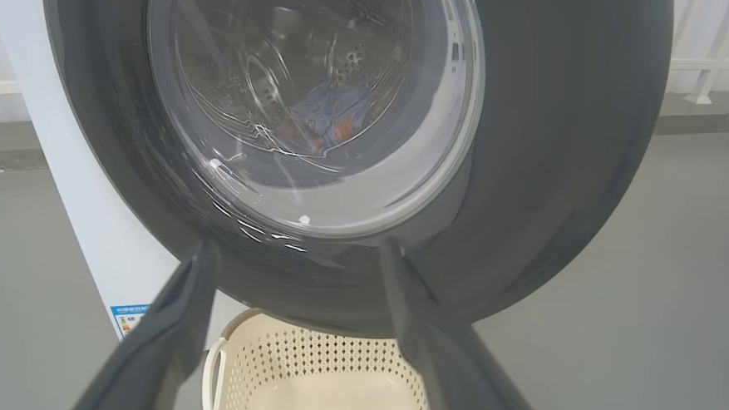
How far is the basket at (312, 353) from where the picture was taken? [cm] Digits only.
58.5
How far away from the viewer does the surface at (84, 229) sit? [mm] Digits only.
448
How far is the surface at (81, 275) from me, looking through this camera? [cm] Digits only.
70.6
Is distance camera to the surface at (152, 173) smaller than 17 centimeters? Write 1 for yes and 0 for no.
0
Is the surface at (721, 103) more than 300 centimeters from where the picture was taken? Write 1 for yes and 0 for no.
0
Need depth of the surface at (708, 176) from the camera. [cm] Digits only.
119.5
